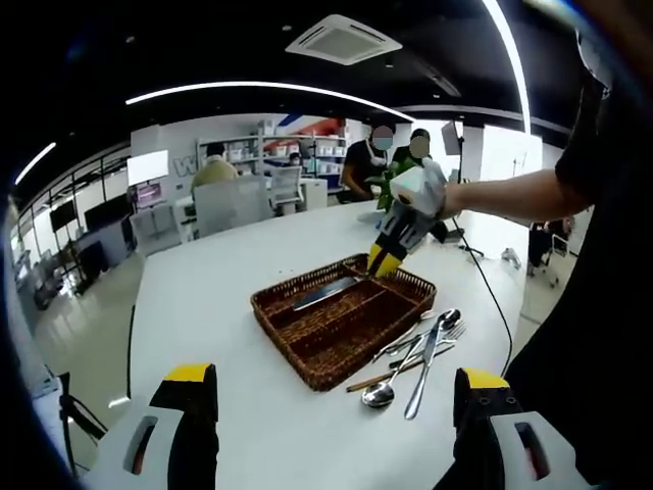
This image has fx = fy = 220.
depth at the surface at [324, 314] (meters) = 0.453
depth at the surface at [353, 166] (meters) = 1.680
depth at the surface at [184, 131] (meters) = 2.811
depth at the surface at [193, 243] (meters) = 0.836
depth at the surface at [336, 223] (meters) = 1.059
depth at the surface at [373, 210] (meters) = 1.295
